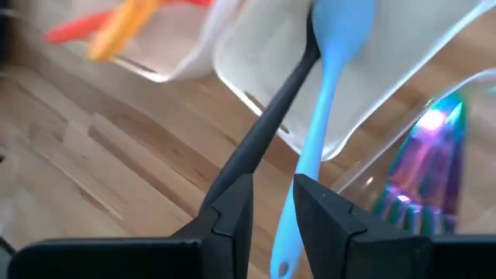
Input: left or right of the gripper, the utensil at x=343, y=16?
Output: Should be right.
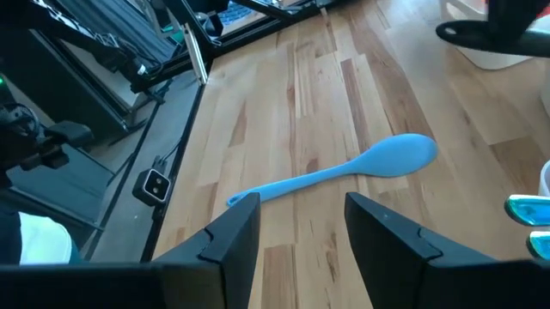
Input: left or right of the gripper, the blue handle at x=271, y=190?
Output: Should be left.
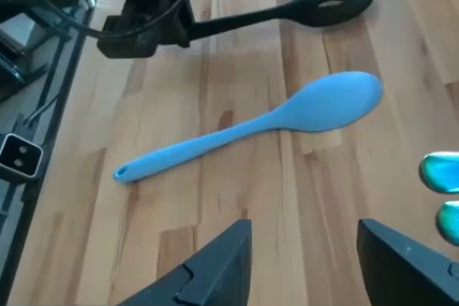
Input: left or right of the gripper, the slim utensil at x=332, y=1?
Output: Should be right.
